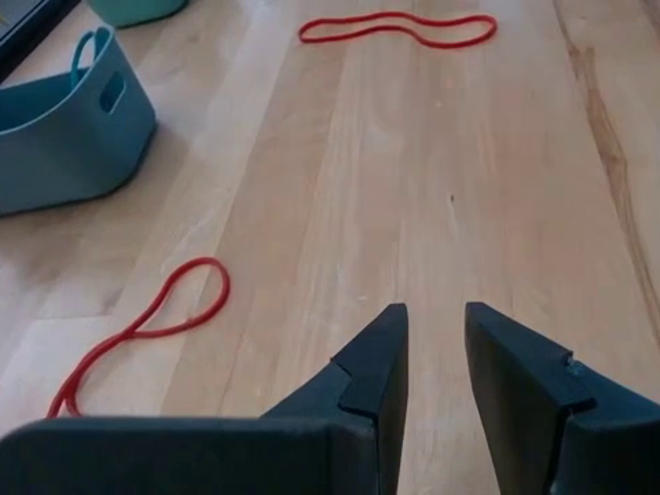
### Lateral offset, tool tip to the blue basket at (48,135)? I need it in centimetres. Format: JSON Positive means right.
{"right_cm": -18.7}

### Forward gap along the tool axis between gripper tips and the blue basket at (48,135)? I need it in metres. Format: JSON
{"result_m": 0.135}

